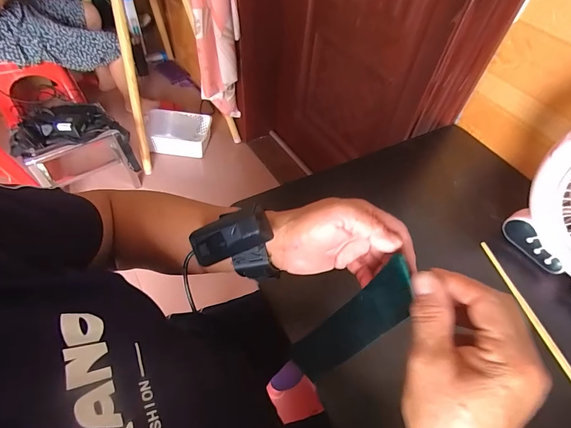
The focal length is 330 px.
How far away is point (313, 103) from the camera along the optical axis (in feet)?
4.88

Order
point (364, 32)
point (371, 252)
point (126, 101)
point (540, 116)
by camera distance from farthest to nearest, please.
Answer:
point (126, 101), point (364, 32), point (540, 116), point (371, 252)

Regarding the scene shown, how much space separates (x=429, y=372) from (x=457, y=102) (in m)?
0.59

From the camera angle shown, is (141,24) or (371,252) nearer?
(371,252)

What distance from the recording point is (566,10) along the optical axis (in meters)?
0.44

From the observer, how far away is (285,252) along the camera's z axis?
289 mm

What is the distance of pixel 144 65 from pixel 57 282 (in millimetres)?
2160

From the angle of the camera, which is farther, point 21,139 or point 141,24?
point 141,24

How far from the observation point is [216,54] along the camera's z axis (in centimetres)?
131.2

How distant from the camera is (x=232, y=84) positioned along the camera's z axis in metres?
1.42

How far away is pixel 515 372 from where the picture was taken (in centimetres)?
18.2

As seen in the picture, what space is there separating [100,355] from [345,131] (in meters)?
1.34

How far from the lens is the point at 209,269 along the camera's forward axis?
1.135ft

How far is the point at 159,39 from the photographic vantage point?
82.98 inches

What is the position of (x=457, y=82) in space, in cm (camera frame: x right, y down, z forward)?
(32.6, -24.9, 62.1)

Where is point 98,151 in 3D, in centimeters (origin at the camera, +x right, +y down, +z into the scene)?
(-83.4, -28.0, 145.7)

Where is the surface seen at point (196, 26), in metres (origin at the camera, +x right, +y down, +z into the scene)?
(-0.340, -0.722, 1.253)

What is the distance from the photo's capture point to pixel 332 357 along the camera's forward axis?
315mm

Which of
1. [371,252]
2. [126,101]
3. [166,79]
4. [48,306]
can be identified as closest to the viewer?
[48,306]

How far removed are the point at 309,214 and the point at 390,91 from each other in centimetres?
93.5

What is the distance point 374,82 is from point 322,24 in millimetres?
285

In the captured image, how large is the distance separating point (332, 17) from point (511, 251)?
38.26 inches

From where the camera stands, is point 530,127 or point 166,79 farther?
point 166,79
